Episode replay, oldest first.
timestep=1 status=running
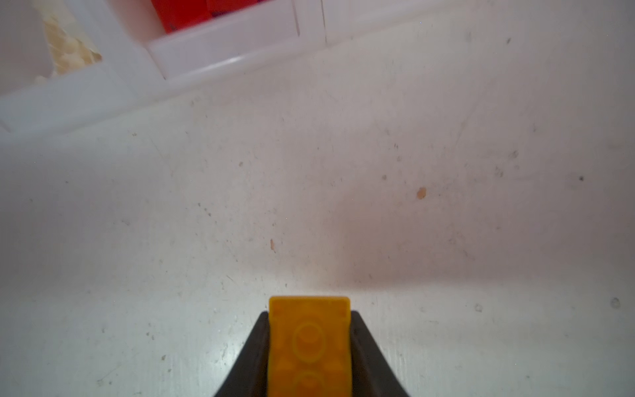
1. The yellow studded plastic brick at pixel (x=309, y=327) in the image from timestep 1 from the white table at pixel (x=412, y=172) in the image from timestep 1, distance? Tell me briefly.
Best guess: 12 cm.
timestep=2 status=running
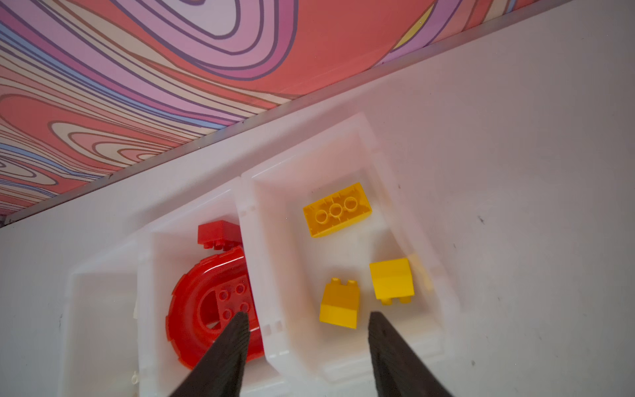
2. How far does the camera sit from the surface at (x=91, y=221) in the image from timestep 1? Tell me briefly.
Close to 18 cm.
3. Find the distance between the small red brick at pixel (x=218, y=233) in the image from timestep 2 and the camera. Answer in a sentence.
It's about 24 cm away.
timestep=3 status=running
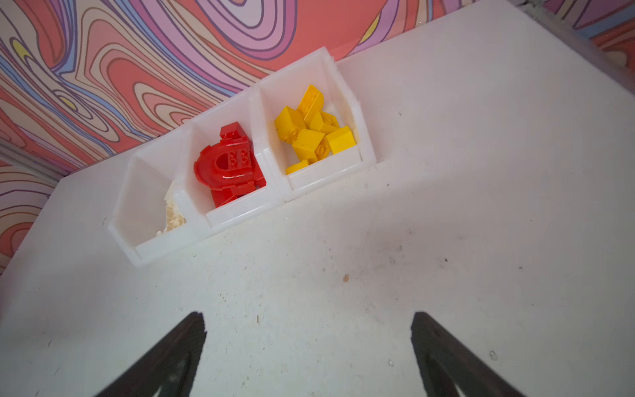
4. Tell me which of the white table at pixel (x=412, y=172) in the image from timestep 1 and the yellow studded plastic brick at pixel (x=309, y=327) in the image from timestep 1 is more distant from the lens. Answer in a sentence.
It's the white table.
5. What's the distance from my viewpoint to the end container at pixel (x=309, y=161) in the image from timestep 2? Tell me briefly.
Roughly 21 cm.
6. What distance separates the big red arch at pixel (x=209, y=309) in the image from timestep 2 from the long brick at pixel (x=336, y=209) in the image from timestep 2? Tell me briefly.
~15 cm
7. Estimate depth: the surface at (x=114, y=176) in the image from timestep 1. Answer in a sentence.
The surface at (x=114, y=176) in the image from timestep 1 sits about 18 cm away.
